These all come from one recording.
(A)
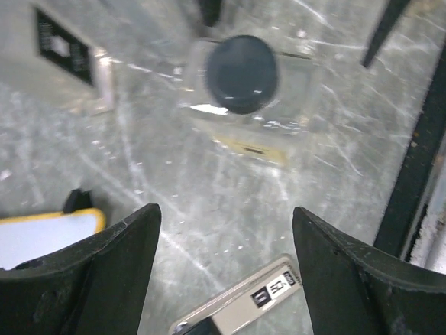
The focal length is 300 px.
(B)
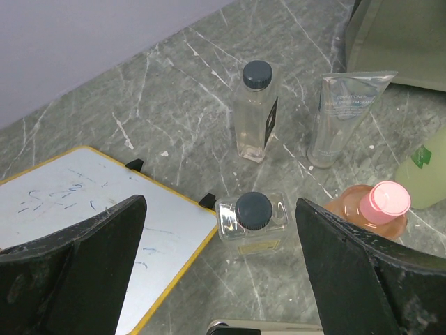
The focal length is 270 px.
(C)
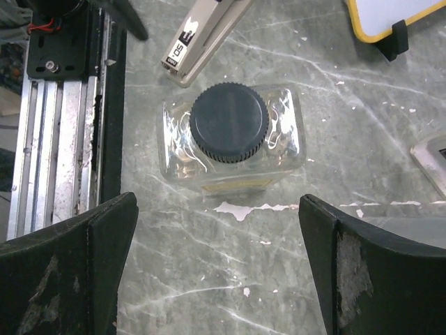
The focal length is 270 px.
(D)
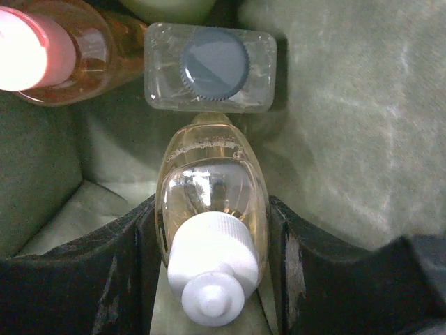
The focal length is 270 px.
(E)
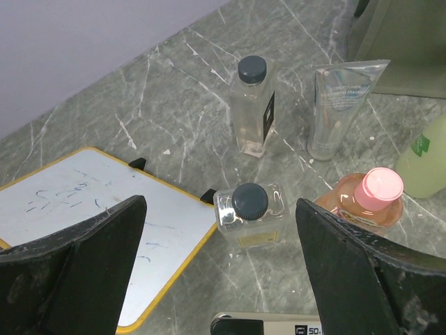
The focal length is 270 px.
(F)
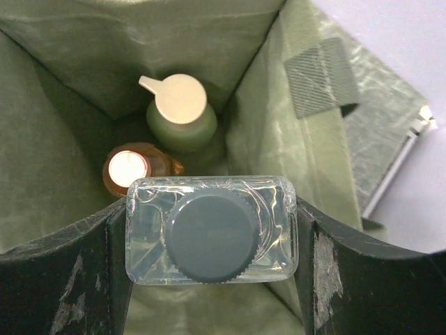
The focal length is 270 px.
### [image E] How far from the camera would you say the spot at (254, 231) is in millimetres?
about 288 mm

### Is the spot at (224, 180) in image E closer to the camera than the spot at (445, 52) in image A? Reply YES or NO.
NO

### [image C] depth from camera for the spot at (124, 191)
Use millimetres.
about 299 mm

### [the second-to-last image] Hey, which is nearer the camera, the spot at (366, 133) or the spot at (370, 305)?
the spot at (370, 305)

